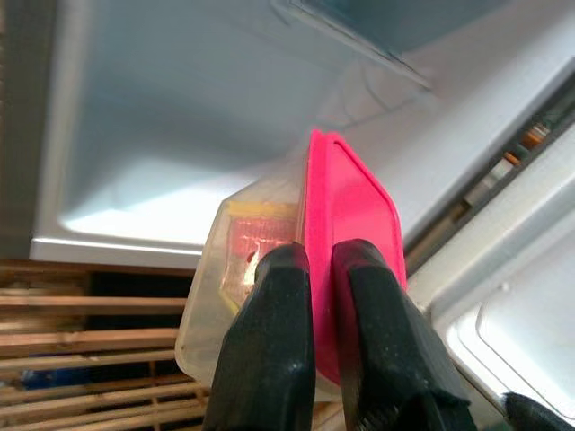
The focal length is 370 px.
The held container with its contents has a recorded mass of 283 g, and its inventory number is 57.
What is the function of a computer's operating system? An operating system manages the computer's hardware and provides services to its programs.
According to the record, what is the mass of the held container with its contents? 283 g
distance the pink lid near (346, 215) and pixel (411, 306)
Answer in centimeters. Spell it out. Seven centimetres.
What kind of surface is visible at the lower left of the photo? Light brown slats with gaps
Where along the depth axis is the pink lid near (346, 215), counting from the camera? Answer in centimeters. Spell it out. Thirteen centimetres.
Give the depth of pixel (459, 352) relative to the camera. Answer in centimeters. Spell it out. Thirty-three centimetres.
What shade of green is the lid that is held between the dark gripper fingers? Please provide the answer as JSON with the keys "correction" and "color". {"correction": "The lid is not green.", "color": "bright pink"}
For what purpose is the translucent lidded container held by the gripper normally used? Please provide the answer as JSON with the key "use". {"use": "storing food or other small items"}
